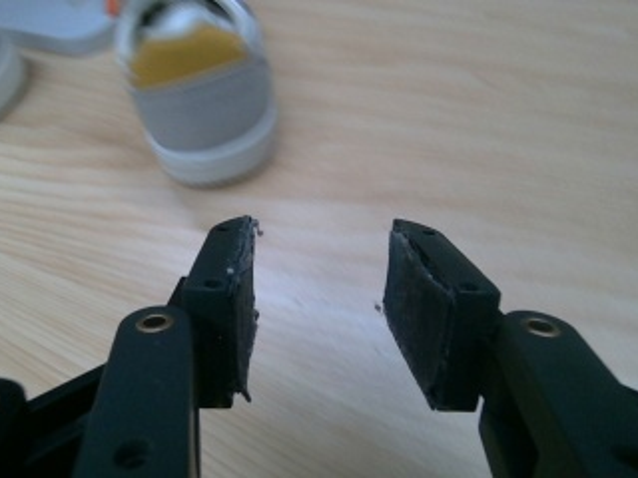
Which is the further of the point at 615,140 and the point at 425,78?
the point at 425,78

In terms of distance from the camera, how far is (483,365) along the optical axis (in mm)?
78

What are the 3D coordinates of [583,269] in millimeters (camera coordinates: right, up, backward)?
(99, -12, -170)

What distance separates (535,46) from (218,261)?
244mm

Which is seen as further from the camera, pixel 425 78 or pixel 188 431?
pixel 425 78

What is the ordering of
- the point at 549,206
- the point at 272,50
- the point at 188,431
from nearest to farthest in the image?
1. the point at 188,431
2. the point at 549,206
3. the point at 272,50

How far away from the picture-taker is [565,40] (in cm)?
25.1

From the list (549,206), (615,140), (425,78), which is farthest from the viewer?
(425,78)

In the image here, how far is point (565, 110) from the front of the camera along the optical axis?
0.720ft

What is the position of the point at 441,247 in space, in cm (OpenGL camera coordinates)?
(2.5, -0.2, -9.0)

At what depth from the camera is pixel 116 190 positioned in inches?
7.83

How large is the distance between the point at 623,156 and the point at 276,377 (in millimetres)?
179

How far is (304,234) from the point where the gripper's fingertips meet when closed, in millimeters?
70

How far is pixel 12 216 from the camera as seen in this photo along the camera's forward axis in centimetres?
19.2

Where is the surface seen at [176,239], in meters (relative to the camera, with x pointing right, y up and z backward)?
(-0.061, 0.000, -0.182)

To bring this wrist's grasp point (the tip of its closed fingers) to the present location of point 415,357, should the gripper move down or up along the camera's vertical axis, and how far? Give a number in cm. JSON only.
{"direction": "down", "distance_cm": 1.8}

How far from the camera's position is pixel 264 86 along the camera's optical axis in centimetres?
18.1

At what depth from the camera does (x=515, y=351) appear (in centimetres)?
6.8

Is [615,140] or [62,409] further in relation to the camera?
[615,140]

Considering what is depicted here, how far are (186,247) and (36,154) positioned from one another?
0.109 metres

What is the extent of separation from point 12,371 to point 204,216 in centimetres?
9.4

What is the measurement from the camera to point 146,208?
7.58 inches

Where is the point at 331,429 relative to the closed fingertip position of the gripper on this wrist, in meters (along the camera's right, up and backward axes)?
(0.004, -0.055, -0.027)

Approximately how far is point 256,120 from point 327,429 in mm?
124

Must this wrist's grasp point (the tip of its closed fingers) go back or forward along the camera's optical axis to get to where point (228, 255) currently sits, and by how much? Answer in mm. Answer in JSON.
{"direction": "back", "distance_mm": 27}

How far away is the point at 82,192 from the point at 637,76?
28.2 centimetres

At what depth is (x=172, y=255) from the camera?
0.178 metres
